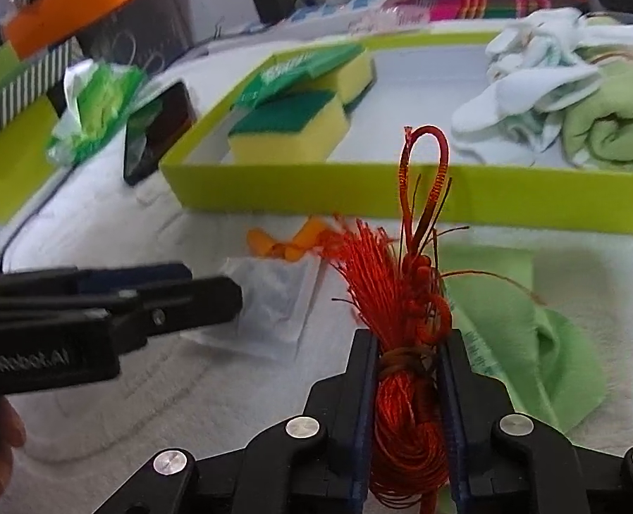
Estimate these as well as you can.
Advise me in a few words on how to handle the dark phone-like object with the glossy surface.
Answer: Gently, without scratching the glossy surface.
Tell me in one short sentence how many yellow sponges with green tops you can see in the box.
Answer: There are two yellow sponges in the box.
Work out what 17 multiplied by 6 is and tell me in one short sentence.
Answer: 17 multiplied by 6 is 102.
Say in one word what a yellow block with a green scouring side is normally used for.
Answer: Cleaning
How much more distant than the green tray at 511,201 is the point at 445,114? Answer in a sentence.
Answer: The point at 445,114 is more remote from the camera than the green tray at 511,201 by 8.2 centimeters.
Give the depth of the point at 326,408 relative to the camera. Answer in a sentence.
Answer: From where the picture was taken, the point at 326,408 is about 8.7 centimeters away.
